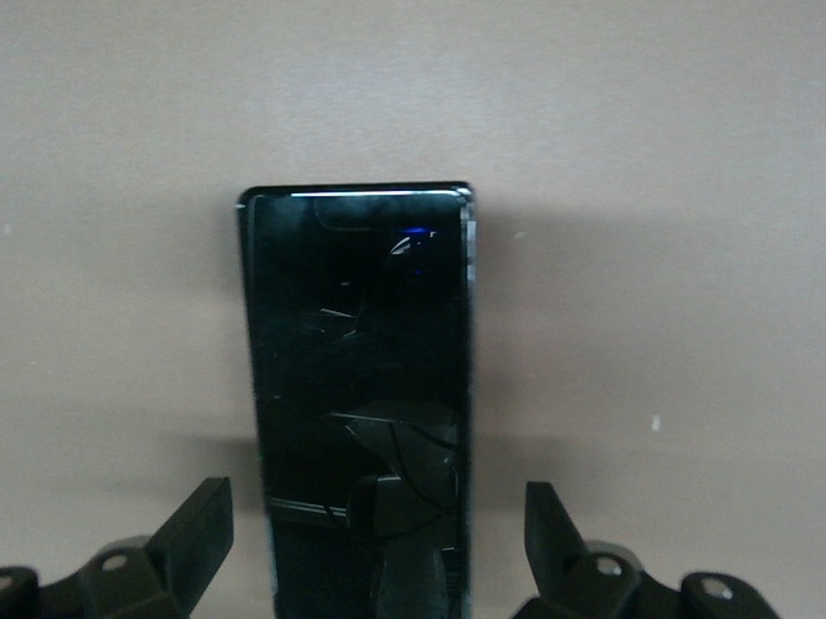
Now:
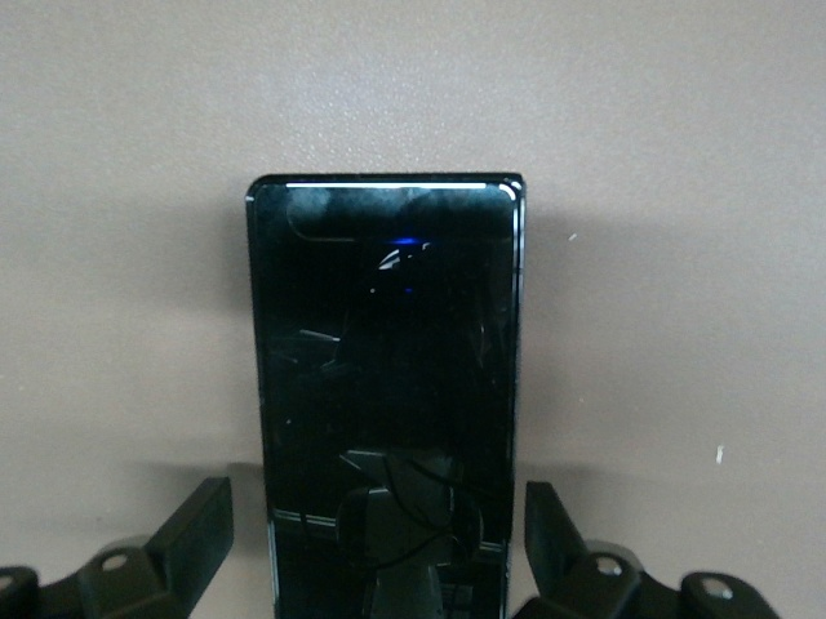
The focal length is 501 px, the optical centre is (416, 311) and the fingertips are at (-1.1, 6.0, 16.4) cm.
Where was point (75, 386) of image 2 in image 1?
[95, 368]
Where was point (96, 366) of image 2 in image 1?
[113, 352]
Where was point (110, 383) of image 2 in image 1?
[126, 366]
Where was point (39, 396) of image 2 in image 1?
[64, 378]
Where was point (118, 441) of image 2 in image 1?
[134, 416]
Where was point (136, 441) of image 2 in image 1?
[150, 416]
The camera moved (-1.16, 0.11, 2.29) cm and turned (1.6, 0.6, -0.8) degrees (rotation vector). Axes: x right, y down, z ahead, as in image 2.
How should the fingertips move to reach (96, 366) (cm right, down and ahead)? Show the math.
In image 1: (113, 352)
Lens distortion: small
Corrected for the turn = (113, 352) rotated by (-1.6, -0.6, 0.8) degrees = (104, 362)
Parallax in x = 104 - 96 = 8 px, too small to triangulate
Depth by eye ≈ 14.7 cm
Right of the camera = (x - centre x) · depth / focal length = (96 - 416) · 14.7 / 501 = -9.4 cm
Down from the camera = (y - centre y) · depth / focal length = (366 - 311) · 14.7 / 501 = 1.6 cm
From the fingertips = (right, down, depth) - fingertips = (-9.4, 1.6, 14.7) - (-1.1, 6.0, 16.4) = (-8.3, -4.4, -1.7) cm
If I closed now, would that point be between the fingertips? no
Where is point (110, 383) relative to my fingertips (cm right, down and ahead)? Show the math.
In image 1: (126, 366)
Lens distortion: small
Corrected for the turn = (126, 366) rotated by (-1.6, -0.6, 0.8) degrees = (117, 376)
Parallax in x = 117 - 110 = 7 px, too small to triangulate
Depth by eye ≈ 14.8 cm
Right of the camera = (x - centre x) · depth / focal length = (110 - 416) · 14.8 / 501 = -9.0 cm
Down from the camera = (y - centre y) · depth / focal length = (383 - 311) · 14.8 / 501 = 2.1 cm
From the fingertips = (right, down, depth) - fingertips = (-9.0, 2.1, 14.8) - (-1.1, 6.0, 16.4) = (-7.9, -3.9, -1.6) cm
If I closed now, would that point be between the fingertips? no
